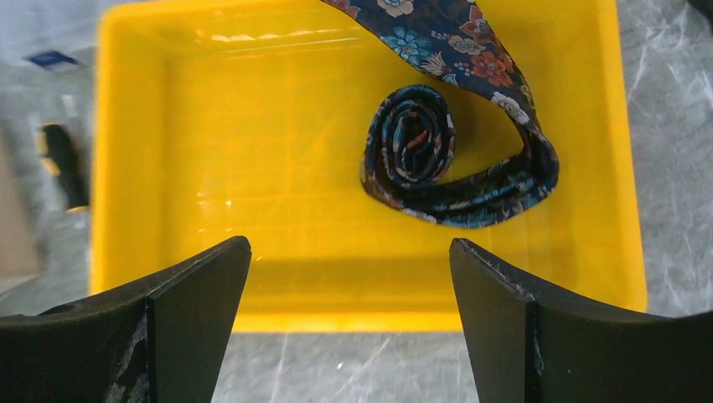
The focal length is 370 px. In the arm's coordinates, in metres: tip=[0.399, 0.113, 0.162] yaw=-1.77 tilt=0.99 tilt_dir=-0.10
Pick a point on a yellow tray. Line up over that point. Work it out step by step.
Yellow tray: pixel (245, 83)
Spot straight below the gripper: (385, 243)
Error right in the image ≈ -0.123 m
Error up in the image ≈ 0.140 m
Image right, in the arm's axes = (cos(yaw), sin(yaw)) = (cos(-1.77), sin(-1.77)) = (-0.198, -0.980)
Image up, in the arm's axes = (-sin(yaw), cos(yaw)) = (0.980, -0.198)
Move = error right × image right + error up × image up = -0.123 × (-0.198, -0.980) + 0.140 × (0.980, -0.198) = (0.162, 0.093) m
Target = tip + move = (0.399, 0.113) + (0.162, 0.093) = (0.561, 0.206) m
Distance to move = √(0.162² + 0.093²) = 0.187 m
Lined up to begin with (within 0.02 m)? 0.187 ≥ 0.02, so no
